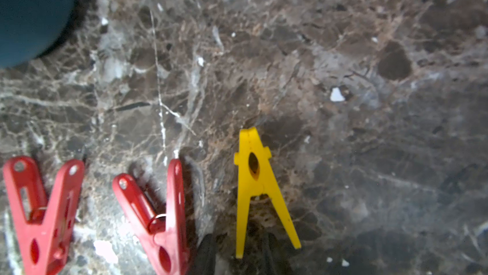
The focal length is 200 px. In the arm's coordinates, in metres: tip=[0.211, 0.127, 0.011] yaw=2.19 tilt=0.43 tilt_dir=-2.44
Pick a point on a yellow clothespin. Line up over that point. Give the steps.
Yellow clothespin: pixel (259, 185)
Where the gripper would land: (238, 240)
Offset right in the picture ≈ 0.010 m
Offset up in the picture ≈ 0.027 m
Picture right, in the arm's axes = (cos(yaw), sin(yaw)) = (cos(2.19), sin(2.19)) = (-0.580, 0.814)
Picture up, in the arm's axes = (-sin(yaw), cos(yaw)) = (-0.814, -0.580)
Move = offset right · picture right + offset up · picture up = 0.010 · (-0.580, 0.814) + 0.027 · (-0.814, -0.580) = (-0.028, -0.008) m
Target = tip + move = (0.211, 0.127) + (-0.028, -0.008) = (0.183, 0.119) m
Distance to move = √((-0.028)² + (-0.008)²) = 0.029 m
Lined up before moving (within 0.02 m)? 0.029 ≥ 0.02, so no
